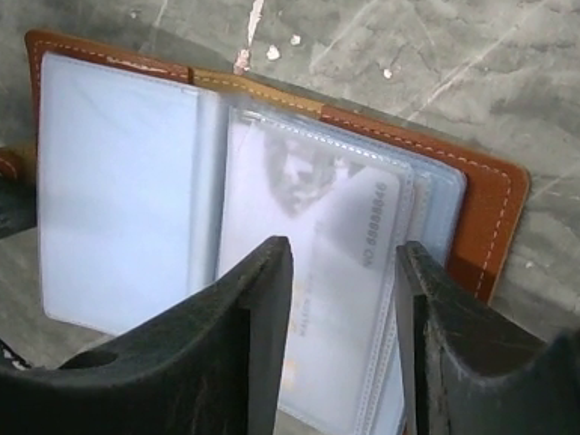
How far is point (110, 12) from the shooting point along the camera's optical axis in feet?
0.646

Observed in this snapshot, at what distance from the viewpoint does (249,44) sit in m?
0.171

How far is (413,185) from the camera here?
0.146m

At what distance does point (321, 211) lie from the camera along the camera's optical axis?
162mm

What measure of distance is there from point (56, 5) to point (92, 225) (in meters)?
0.078

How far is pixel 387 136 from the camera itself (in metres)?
0.153

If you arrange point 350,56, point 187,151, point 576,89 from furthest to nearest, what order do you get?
point 187,151, point 350,56, point 576,89

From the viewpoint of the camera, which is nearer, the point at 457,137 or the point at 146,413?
the point at 146,413

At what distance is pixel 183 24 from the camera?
0.182m

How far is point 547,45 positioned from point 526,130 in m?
0.020

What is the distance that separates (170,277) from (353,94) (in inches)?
3.42

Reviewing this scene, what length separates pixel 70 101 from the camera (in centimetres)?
18.8

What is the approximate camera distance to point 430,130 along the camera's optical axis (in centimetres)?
14.9

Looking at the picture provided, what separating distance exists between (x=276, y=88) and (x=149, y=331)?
0.096m

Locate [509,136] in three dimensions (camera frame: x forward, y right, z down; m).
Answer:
(0.138, 0.053, -0.020)

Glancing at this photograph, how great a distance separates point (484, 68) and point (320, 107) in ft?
0.152

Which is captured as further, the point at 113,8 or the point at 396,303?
the point at 113,8

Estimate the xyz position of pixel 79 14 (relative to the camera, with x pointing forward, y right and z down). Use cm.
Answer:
(20.5, -7.1, -6.9)

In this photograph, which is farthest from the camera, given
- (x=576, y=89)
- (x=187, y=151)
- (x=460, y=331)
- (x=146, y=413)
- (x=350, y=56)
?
(x=187, y=151)

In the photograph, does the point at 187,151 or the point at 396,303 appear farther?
the point at 187,151

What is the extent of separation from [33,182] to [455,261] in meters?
0.146

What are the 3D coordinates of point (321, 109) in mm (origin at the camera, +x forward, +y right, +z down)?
(161, 9, -30)

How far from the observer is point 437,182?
143mm
